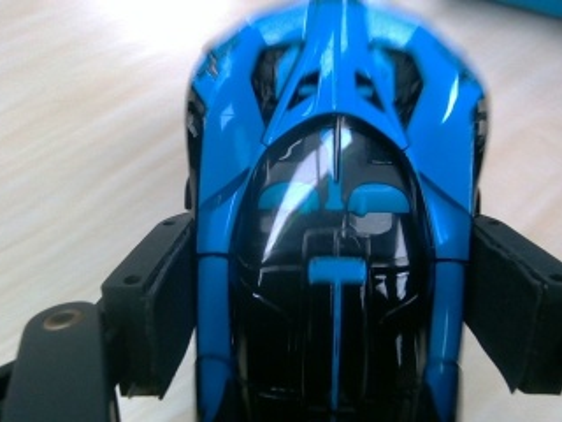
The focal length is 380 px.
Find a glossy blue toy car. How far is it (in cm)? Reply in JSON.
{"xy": [338, 116], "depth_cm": 8.4}
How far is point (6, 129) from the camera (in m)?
0.19
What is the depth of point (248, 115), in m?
0.09
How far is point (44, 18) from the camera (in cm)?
21.4
